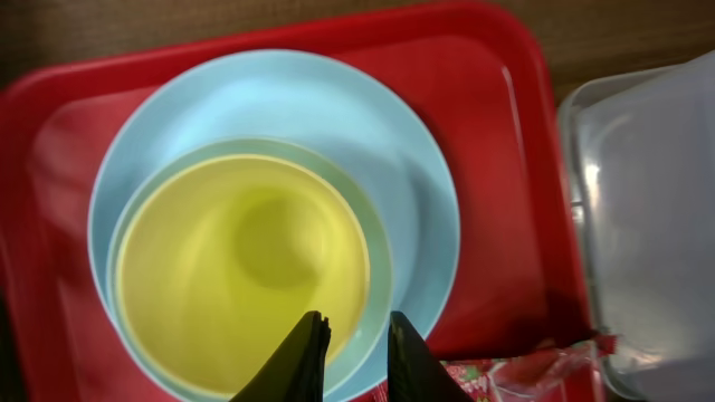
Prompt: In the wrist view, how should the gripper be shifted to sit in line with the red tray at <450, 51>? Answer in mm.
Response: Right by 54 millimetres / up by 58 millimetres

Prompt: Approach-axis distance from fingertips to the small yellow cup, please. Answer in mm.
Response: 78 millimetres

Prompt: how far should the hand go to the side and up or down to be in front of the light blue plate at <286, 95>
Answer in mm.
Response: Left by 38 millimetres / up by 38 millimetres

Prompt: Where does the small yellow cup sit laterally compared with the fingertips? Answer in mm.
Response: Left by 55 millimetres

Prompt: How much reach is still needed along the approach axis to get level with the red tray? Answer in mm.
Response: 156 millimetres

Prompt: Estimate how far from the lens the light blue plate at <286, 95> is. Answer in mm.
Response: 195 millimetres

